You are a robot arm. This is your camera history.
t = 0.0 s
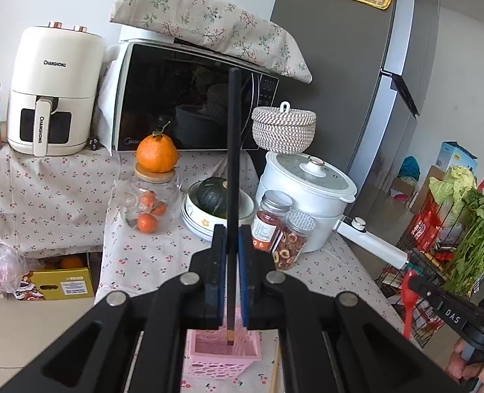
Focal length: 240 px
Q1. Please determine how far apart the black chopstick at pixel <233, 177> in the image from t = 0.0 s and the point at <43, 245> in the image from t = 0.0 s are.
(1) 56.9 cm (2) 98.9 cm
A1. 1

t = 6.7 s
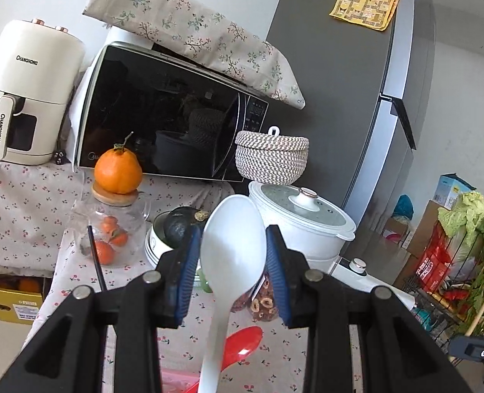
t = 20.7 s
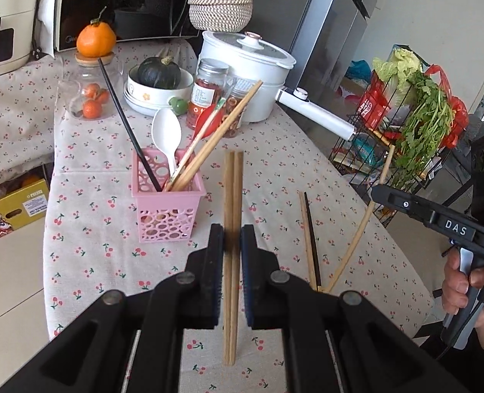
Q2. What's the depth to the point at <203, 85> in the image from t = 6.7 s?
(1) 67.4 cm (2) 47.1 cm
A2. 2

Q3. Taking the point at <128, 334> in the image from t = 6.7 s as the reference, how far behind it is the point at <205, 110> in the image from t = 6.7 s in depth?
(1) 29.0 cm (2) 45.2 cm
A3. 2

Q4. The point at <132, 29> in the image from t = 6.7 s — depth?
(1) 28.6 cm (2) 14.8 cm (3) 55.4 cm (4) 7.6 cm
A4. 1

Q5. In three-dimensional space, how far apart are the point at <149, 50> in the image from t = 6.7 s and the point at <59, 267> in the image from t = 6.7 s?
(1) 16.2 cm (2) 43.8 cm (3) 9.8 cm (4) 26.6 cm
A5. 2

